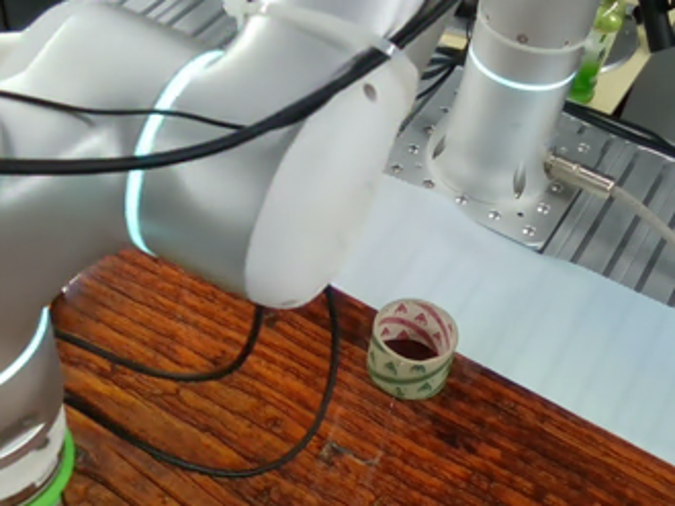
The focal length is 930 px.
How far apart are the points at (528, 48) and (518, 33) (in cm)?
1.9
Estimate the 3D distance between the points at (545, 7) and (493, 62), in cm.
8.9
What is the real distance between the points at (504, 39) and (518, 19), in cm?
3.0
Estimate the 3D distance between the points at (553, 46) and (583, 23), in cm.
3.8
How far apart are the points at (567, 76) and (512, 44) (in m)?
0.083
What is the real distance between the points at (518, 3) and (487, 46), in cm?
6.8
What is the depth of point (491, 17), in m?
0.986
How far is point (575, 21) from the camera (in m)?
0.959
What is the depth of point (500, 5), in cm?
96.8
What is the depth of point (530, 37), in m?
0.970
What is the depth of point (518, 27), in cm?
96.7
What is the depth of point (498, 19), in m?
0.979
